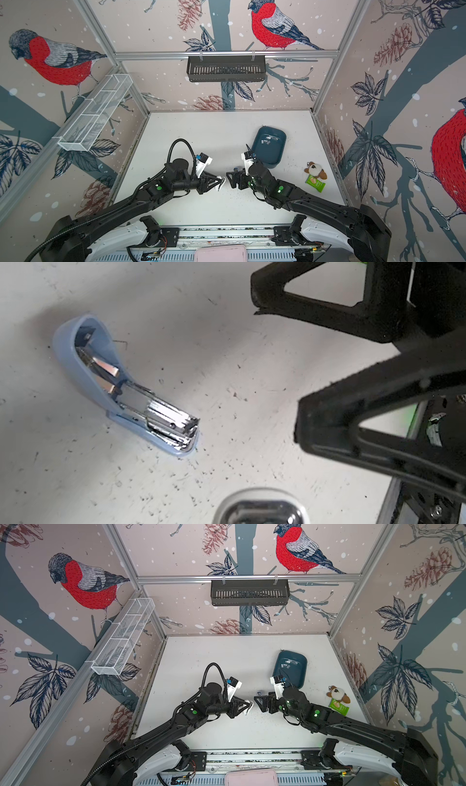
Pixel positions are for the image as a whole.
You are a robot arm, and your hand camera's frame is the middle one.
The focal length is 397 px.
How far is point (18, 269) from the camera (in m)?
0.250
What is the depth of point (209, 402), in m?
0.293
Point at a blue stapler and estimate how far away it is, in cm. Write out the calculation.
Location: (125, 390)
Endpoints: (60, 325), (188, 453)
Size in the image = sqrt((188 - 60)^2 + (453 - 325)^2) = 181 px
Physical size: about 10.8 cm
Depth = focal length * physical size / size in the image = 397 * 10.8 / 181 = 23.7 cm
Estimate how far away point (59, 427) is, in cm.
22.7
